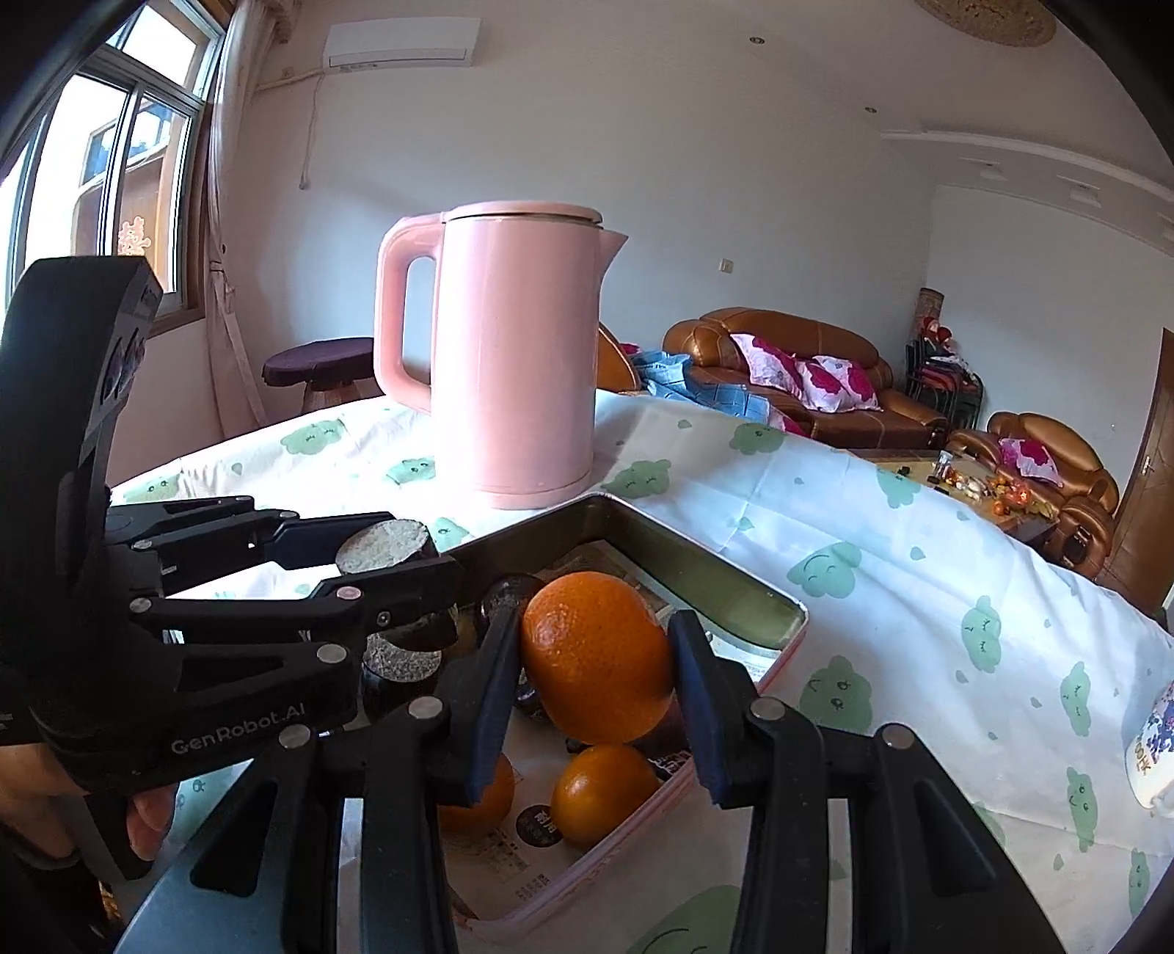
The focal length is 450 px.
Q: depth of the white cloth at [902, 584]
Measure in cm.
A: 27.6 centimetres
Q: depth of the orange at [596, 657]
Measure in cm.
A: 9.9 centimetres
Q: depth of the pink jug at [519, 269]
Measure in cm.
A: 26.7 centimetres
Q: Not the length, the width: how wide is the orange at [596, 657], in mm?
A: 34 millimetres
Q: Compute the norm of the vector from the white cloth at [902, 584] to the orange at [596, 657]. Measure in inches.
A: 11.5 inches
